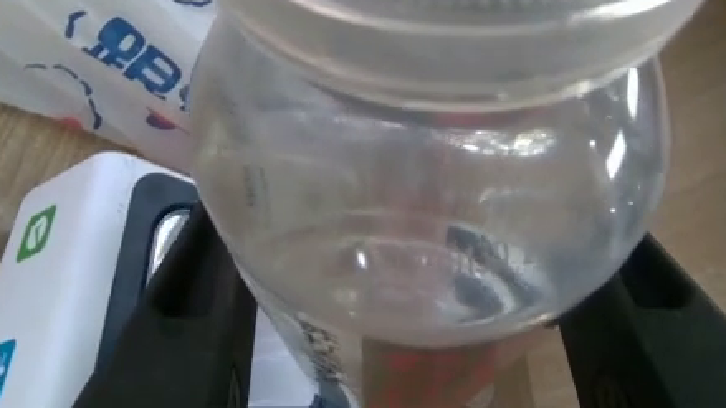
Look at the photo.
Is it more than 4.1 cm from the camera to the point at (176, 349)? Write 1 for yes and 0 for no.
1
For this image, determine the depth of the point at (642, 346). I need it in cm.
Depth: 7.5 cm.
What's the depth to the point at (690, 355)? I need it in cm.
Estimated at 7.4 cm.
how far is it the point at (23, 15) to the point at (176, 349)
I need it in cm.
Estimated: 17.4 cm.
Straight-line distance, the point at (713, 370) to the point at (690, 355)? I need it in cm.
My estimate is 0.3 cm.
